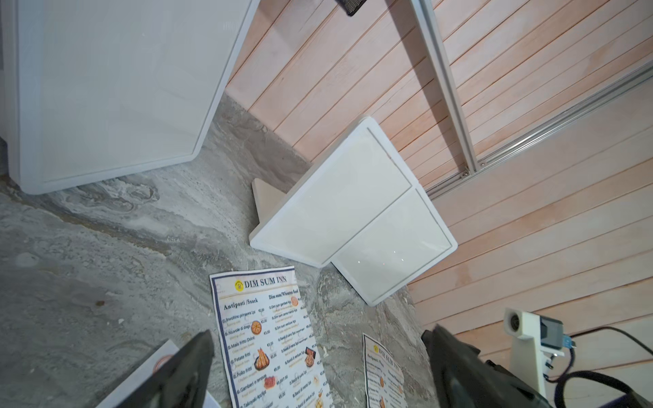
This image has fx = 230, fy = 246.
<question>Determine which is closer to the fingertips between the menu sheet seen at 384,376 and the DIM SUM INN menu seen at 273,361. Use a full sentence.</question>
<answer>The jaws are nearer to one of the menu sheet seen at 384,376 and the DIM SUM INN menu seen at 273,361, namely the DIM SUM INN menu.</answer>
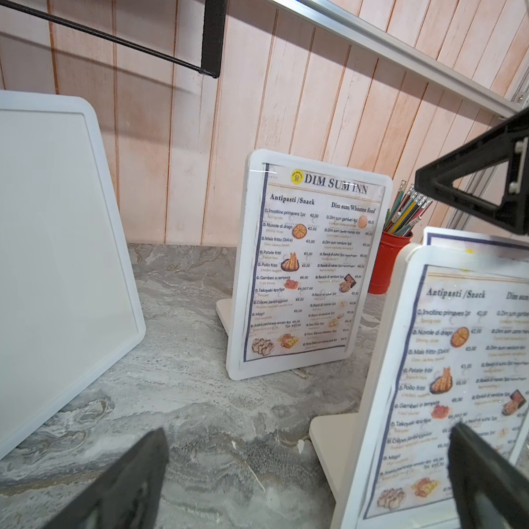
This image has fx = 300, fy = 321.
<question>Determine which is closer to the fingertips between the colourful Special Menu seen at 486,322 and the framed menu seen at 315,206. Use a full sentence.</question>
<answer>The jaws are nearer to one of the colourful Special Menu seen at 486,322 and the framed menu seen at 315,206, namely the colourful Special Menu.</answer>
